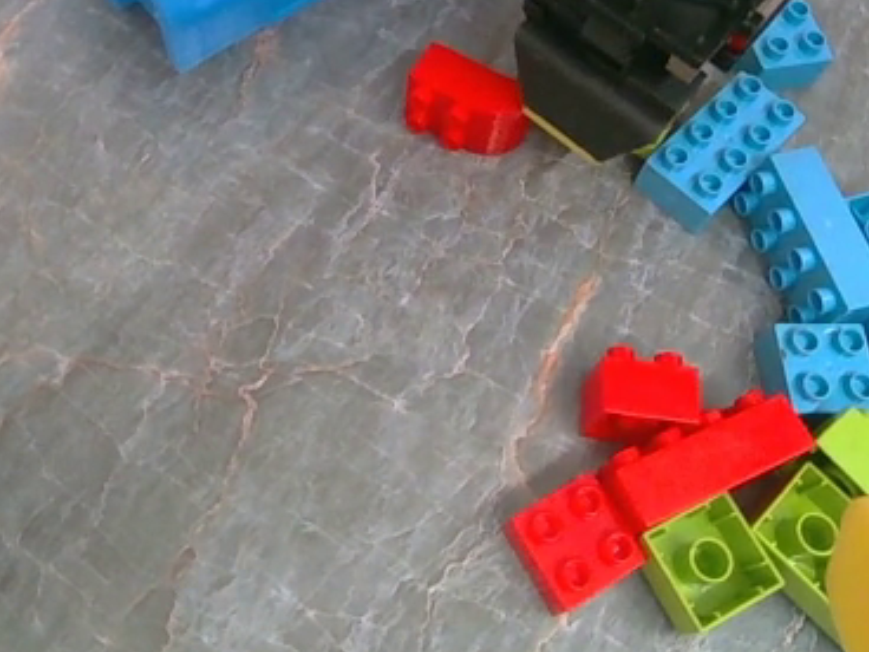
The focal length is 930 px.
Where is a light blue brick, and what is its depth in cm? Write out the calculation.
Location: (702, 166)
Edge pixels: (661, 208), (772, 92)
Size in pixels = √((772 - 661)² + (208 - 92)²) = 161 px
True size ≈ 6.7 cm
Depth = focal length · true size / size in pixels = 930 · 6.7 / 161 = 38.7 cm
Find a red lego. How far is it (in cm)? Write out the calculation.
Location: (575, 546)
Edge pixels: (530, 571), (619, 517)
Size in pixels = √((619 - 530)² + (571 - 517)²) = 104 px
True size ≈ 3.3 cm
Depth = focal length · true size / size in pixels = 930 · 3.3 / 104 = 29.5 cm
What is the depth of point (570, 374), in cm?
33.3
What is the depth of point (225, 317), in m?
0.341
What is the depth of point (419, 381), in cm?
33.1
